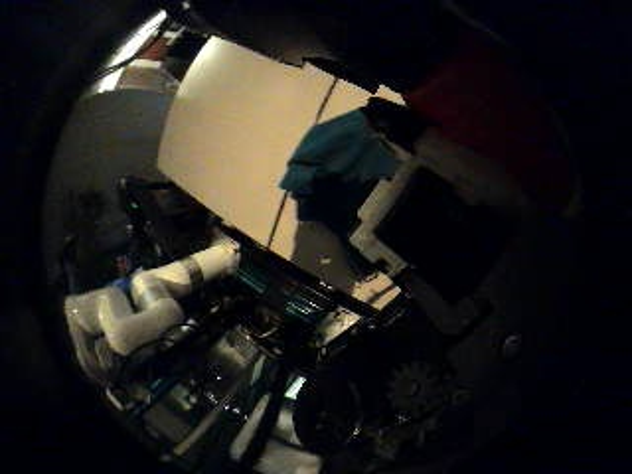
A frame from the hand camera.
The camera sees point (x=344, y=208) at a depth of 9.5 in.
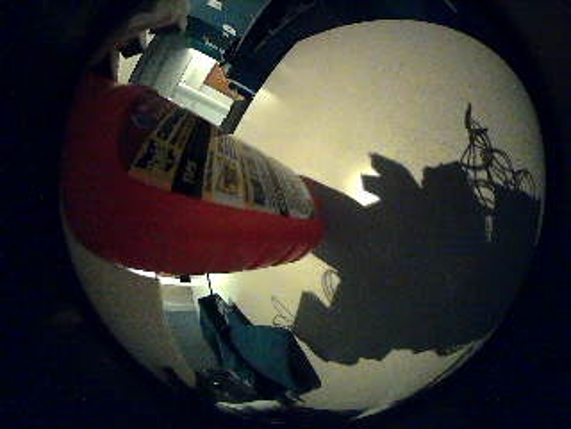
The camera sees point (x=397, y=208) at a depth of 3.2 in.
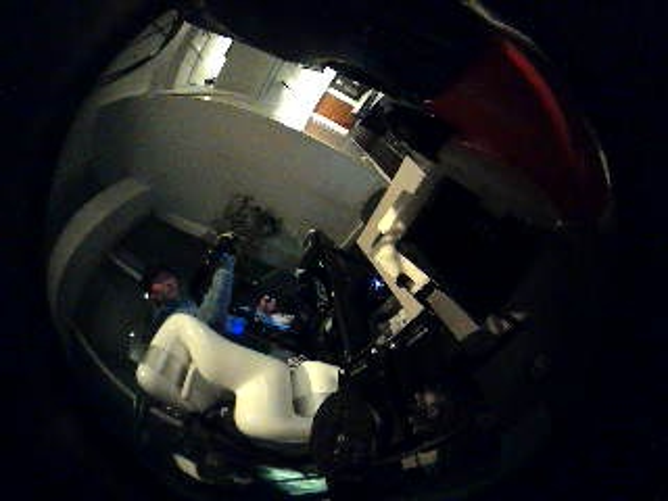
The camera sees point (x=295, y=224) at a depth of 83.5 in.
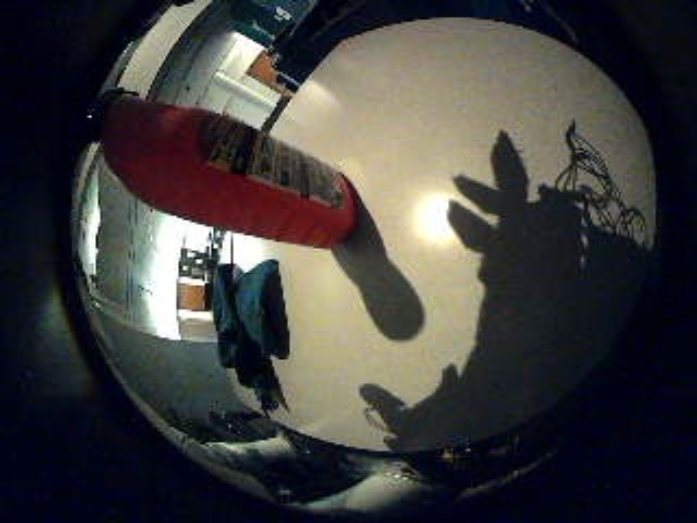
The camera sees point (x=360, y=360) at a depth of 4.0 in.
